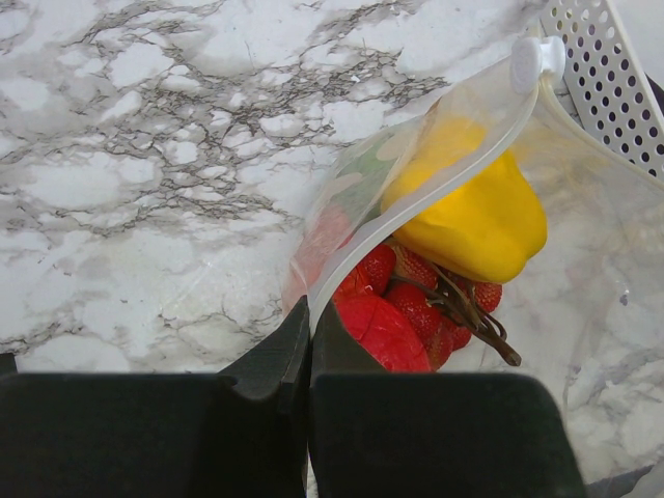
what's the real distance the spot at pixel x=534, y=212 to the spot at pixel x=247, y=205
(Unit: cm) Approximately 23.7 centimetres.
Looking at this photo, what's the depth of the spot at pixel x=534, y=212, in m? Approximately 0.209 metres.
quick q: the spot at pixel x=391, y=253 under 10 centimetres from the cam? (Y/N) N.
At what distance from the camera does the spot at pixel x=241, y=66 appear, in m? Approximately 0.380 metres.
